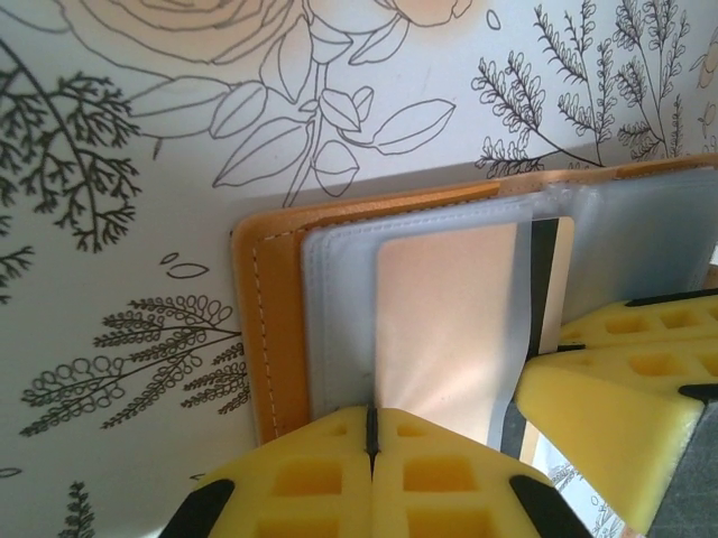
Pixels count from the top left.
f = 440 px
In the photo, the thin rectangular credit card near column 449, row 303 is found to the right of the gripper.
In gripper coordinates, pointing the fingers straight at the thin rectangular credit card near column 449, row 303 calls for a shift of 17 millimeters to the right and 24 millimeters up.
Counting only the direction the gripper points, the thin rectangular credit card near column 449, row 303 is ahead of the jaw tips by 13 millimeters.
